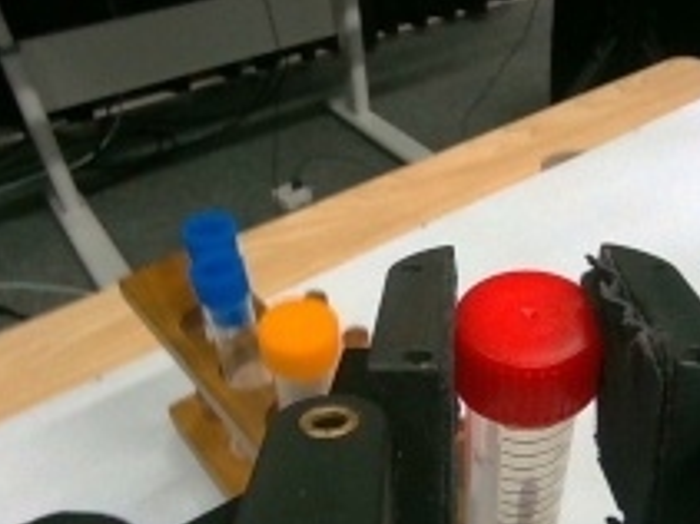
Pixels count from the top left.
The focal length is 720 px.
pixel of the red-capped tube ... (522, 452)
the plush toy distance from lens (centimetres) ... Not visible
